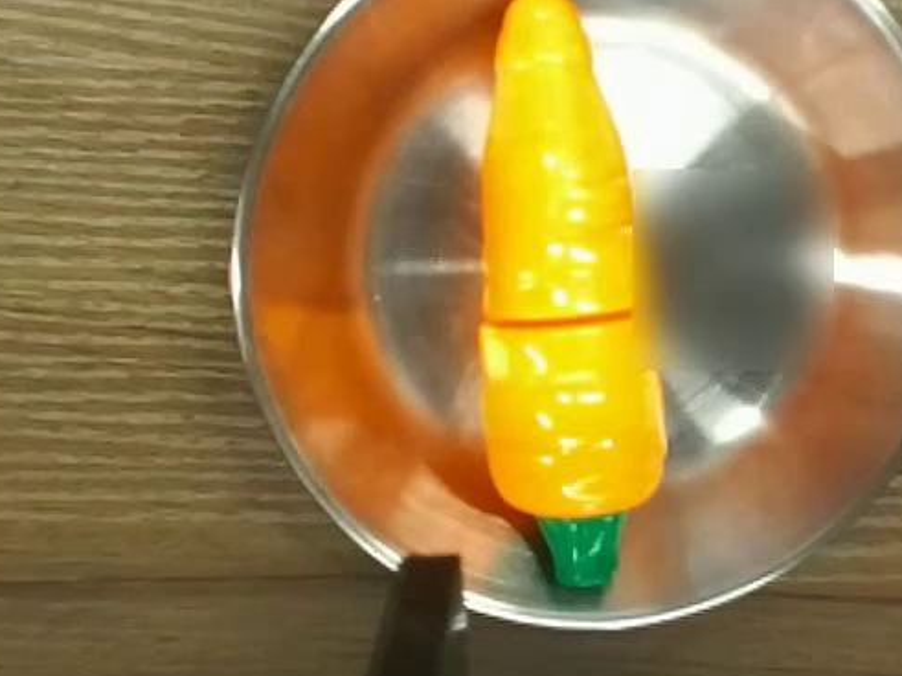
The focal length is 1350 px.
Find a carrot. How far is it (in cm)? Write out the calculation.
Location: (561, 254)
Endpoints: (483, 299), (645, 281)
Span in the image = sqrt((645 - 483)**2 + (299 - 281)**2) = 163 px
True span ~ 3.0 cm
Depth = focal length * true span / span in the image = 1350 * 3.0 / 163 = 24.8 cm
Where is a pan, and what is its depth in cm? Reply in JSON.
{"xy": [748, 254], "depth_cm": 27.9}
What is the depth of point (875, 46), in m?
0.253
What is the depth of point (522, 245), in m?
0.244
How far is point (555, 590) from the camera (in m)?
0.270
